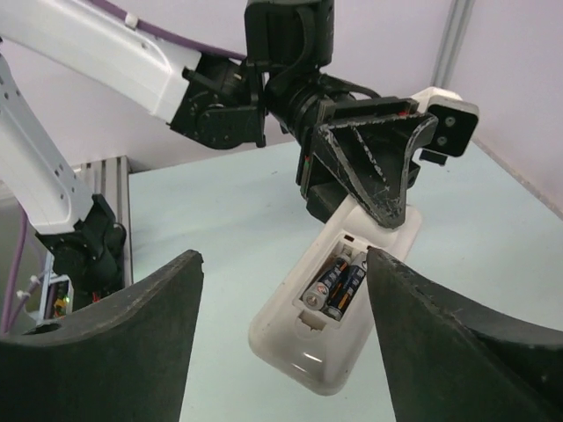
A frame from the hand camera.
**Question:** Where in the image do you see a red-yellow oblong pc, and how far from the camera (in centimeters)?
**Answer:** No red-yellow oblong pc visible.

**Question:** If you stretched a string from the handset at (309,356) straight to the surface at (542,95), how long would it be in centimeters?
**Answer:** About 71cm.

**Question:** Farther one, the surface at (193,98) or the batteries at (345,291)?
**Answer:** The surface at (193,98).

